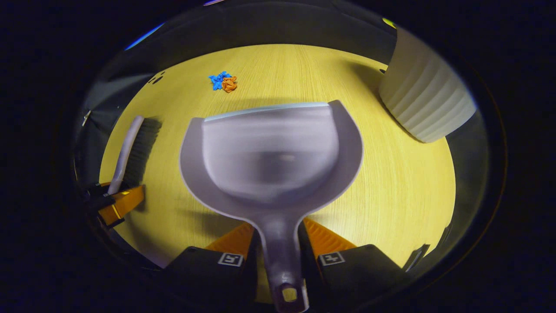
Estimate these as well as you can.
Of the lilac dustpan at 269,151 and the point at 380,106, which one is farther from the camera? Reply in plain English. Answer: Of the two, the point at 380,106 and the lilac dustpan at 269,151, the farther is the point at 380,106.
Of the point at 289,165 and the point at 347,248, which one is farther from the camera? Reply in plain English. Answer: Of the two, the point at 347,248 and the point at 289,165, the farther is the point at 289,165.
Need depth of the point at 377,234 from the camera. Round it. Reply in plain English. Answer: The distance between the camera and the point at 377,234 comes out to 13 centimeters.
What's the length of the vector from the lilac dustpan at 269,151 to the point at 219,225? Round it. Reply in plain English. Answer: The point at 219,225 lies at a distance from the lilac dustpan at 269,151 of about 12 centimeters.
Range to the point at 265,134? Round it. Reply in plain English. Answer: As far as I can tell, the point at 265,134 is 17 centimeters from the camera.
